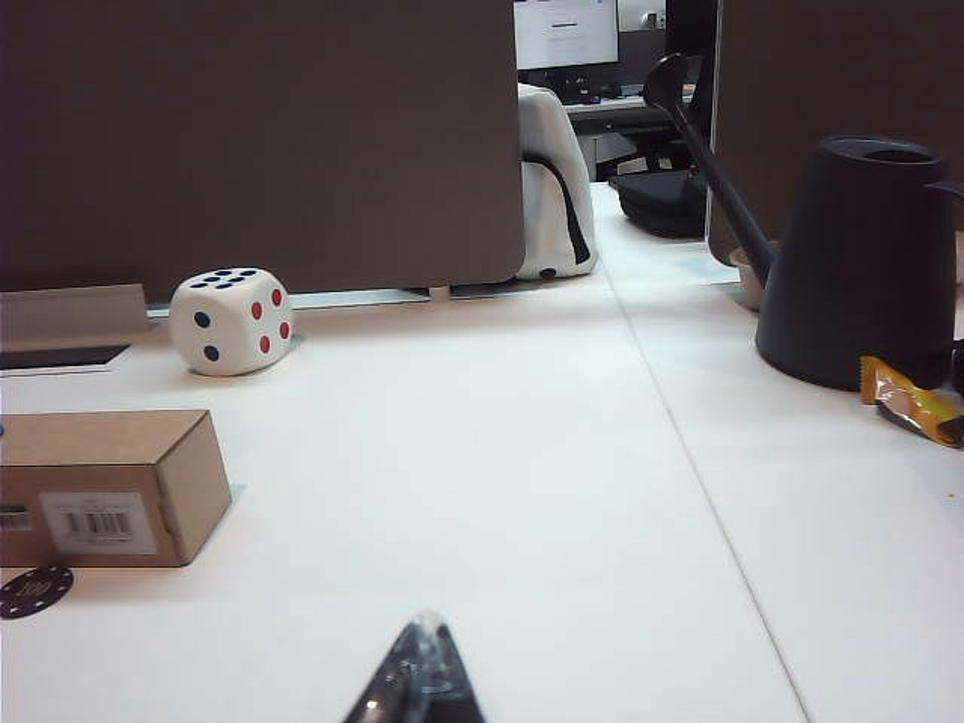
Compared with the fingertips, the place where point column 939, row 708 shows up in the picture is lower.
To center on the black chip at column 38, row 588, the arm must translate left.
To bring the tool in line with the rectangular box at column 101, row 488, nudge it left.
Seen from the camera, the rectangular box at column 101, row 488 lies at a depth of 37.0 cm.
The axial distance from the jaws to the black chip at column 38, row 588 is 18.7 cm.
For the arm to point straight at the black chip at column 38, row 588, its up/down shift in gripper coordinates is 22.1 cm down.
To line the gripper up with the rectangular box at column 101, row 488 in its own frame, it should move 20.4 cm to the left and 17.1 cm down.
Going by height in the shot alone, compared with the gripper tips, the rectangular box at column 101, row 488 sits higher.
